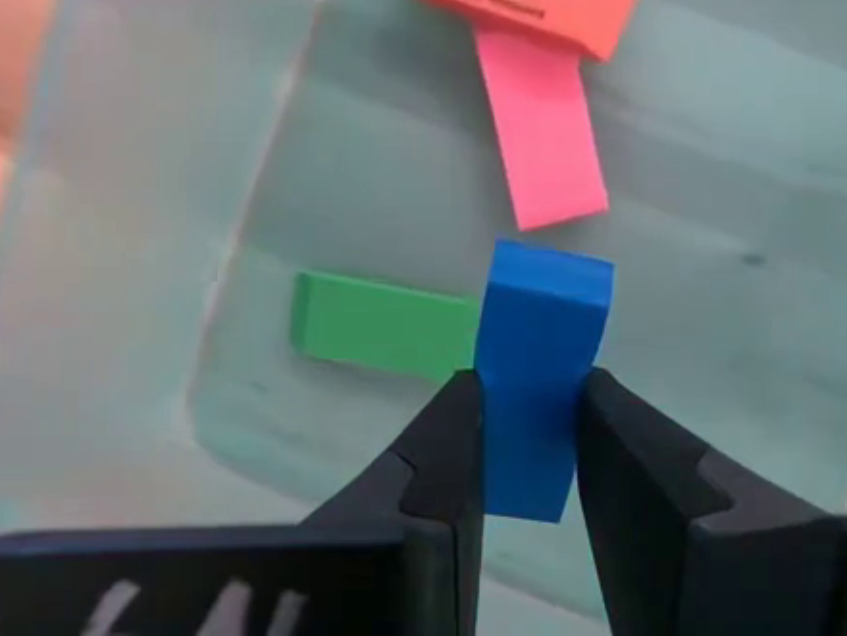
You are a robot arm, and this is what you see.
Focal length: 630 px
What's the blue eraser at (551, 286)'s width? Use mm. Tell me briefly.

Looks like 16 millimetres.

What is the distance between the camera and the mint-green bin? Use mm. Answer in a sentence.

Its depth is about 142 millimetres.

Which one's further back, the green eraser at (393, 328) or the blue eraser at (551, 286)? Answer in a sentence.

The green eraser is further.

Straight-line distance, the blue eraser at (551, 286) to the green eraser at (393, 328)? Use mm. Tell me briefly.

Best guess: 65 millimetres.

